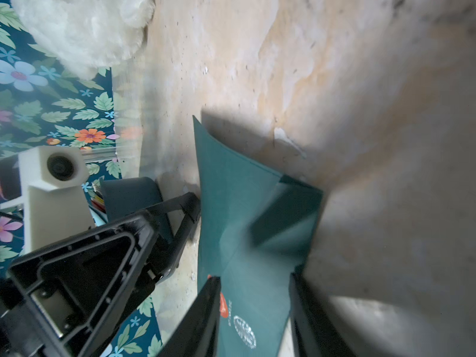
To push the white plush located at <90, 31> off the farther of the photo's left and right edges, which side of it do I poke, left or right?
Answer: Left.
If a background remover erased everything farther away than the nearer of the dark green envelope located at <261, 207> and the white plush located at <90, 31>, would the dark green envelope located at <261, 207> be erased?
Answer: No.
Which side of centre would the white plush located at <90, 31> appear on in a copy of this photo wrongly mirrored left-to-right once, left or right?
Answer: Right.
